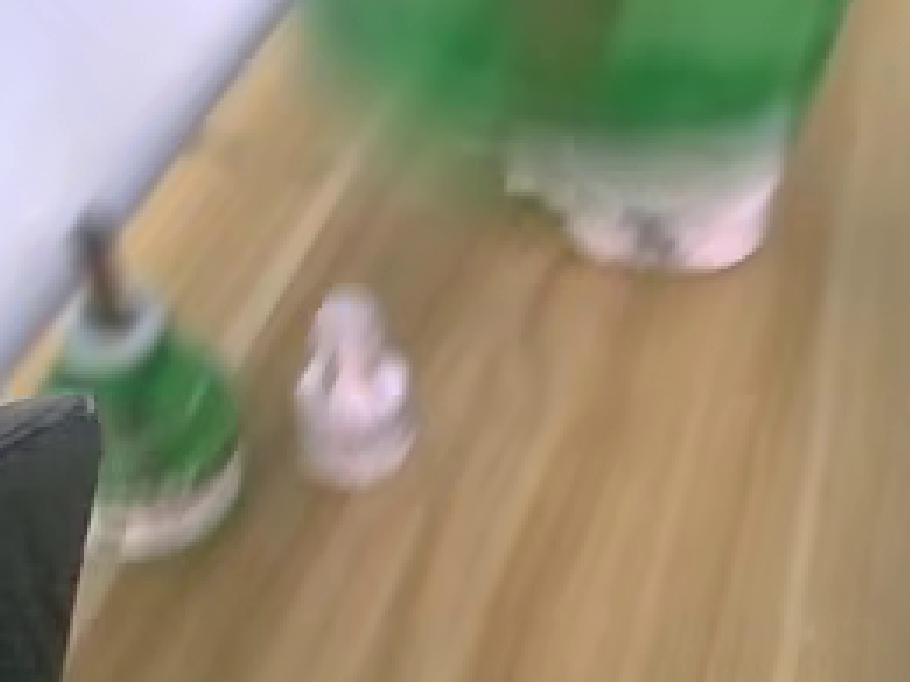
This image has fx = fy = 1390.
What's the biggest dimension of the cap? I need it in centimeters. No need to be exact.

4

Does the width of the cap exceed 4.8 centimetres?

No

Give me the range from the camera to the cap. I need it in centimeters. No need to be exact.

30

